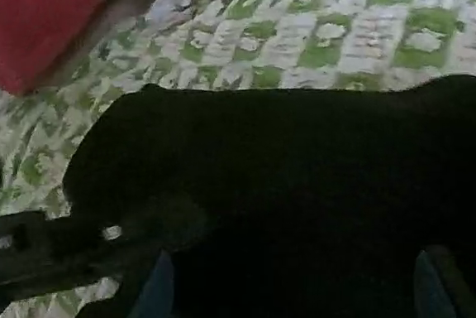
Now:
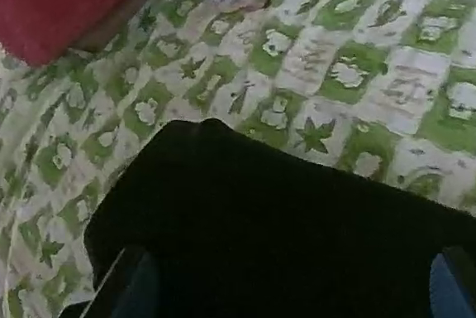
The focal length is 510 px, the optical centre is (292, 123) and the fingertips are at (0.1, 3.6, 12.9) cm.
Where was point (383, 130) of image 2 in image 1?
[273, 69]
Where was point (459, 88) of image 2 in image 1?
[322, 28]
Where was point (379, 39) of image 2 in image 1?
[271, 15]
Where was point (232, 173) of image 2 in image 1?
[163, 112]
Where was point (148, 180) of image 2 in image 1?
[107, 134]
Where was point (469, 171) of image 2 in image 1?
[330, 76]
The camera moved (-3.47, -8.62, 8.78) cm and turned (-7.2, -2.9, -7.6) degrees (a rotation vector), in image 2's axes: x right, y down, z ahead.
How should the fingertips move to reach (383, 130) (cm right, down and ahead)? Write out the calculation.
In image 1: (273, 69)
Lens distortion: small
Without the rotation = (273, 69) rotated by (7.2, 2.9, 7.6) degrees = (310, 3)
Disparity in y = 3 - 130 = -127 px
Pixels from centre = 3 - 123 = -120 px
Depth = (focal length * move down - pixels from centre * move ahead) / disparity = (510 * (-8.62) - (-120) * 8.78) / (-127) = (-4396.2 - (-1053.6)) / (-127) = -3342.6 / (-127) = 26.3 cm
Right of the camera = (x - centre x) * depth / focal length = (383 - 292) * 26.3 / 510 = 4.7 cm
Down from the camera = (y - centre y) * depth / focal length = (130 - 123) * 26.3 / 510 = 0.4 cm
From the fingertips = (right, down, depth) - fingertips = (4.7, 0.4, 26.3) - (0.1, 3.6, 12.9) = (4.6, -3.2, 13.4) cm
Would the fingertips close on that exact spot? no
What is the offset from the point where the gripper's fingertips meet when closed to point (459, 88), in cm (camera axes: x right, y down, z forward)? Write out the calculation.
In image 1: (322, 28)
Lens distortion: small
Without the rotation = (322, 28) rotated by (7.2, 2.9, 7.6) degrees = (366, -34)
Disparity in y = -34 - 88 = -122 px
Pixels from centre = -34 - 123 = -157 px
Depth = (focal length * move down - pixels from centre * move ahead) / disparity = (510 * (-8.62) - (-157) * 8.78) / (-122) = (-4396.2 - (-1378.46)) / (-122) = -3017.74 / (-122) = 24.7 cm
Right of the camera ≈ 8.5 cm
Down from the camera ≈ -1.8 cm
From the fingertips = (right, down, depth) - fingertips = (8.5, -1.8, 24.7) - (0.1, 3.6, 12.9) = (8.4, -5.4, 11.8) cm
Would the fingertips close on that exact spot? no
